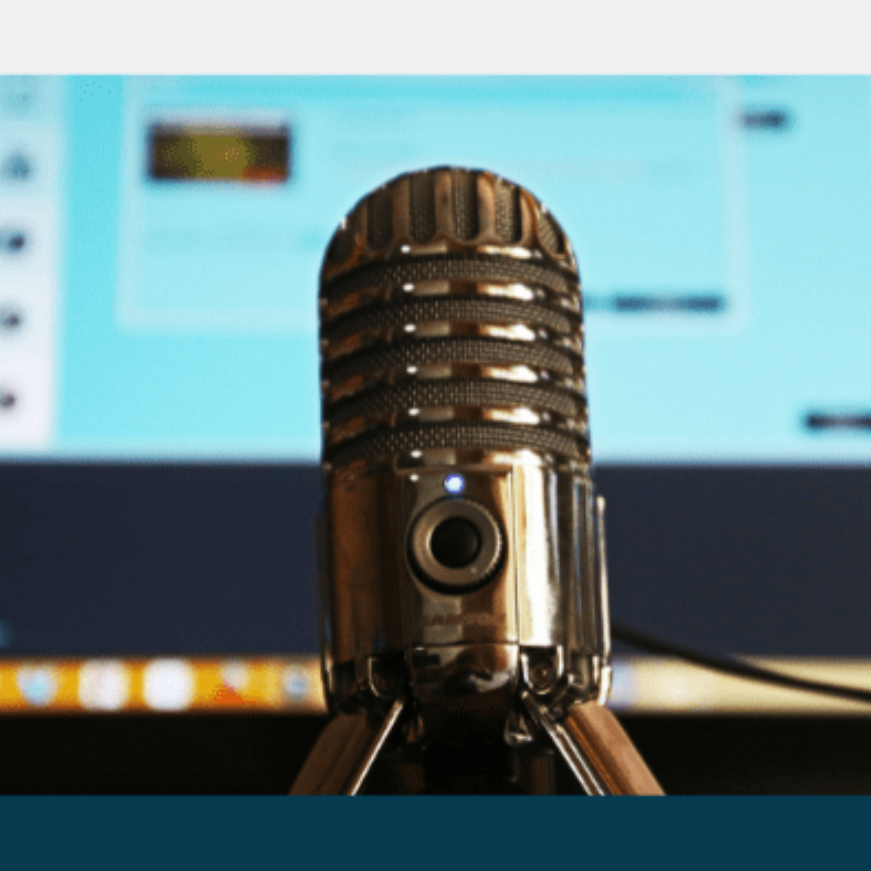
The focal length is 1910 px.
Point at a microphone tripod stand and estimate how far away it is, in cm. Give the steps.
Location: (476, 752)
Endpoints: (308, 761), (635, 752)
Size in pixels = √((635 - 308)² + (761 - 752)²) = 327 px
Actual size ≈ 6.6 cm
Distance from the camera = focal length · actual size / size in pixels = 1910 · 6.6 / 327 = 38.6 cm
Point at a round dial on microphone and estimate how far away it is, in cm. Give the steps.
Location: (456, 547)
Endpoints: (412, 560), (500, 533)
Size in pixels = √((500 - 412)² + (560 - 533)²) = 92 px
Actual size ≈ 1.9 cm
Distance from the camera = focal length · actual size / size in pixels = 1910 · 1.9 / 92 = 39.4 cm
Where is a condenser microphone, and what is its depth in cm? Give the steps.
Location: (458, 500)
Endpoints: (441, 169), (476, 788)
Size in pixels = √((476 - 441)² + (788 - 169)²) = 620 px
Actual size ≈ 12.7 cm
Distance from the camera = focal length · actual size / size in pixels = 1910 · 12.7 / 620 = 39.1 cm
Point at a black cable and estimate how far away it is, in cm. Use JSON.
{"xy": [825, 690], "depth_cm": 47.8}
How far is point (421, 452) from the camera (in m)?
0.389
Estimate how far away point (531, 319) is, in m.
0.396
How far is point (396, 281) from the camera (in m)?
0.395
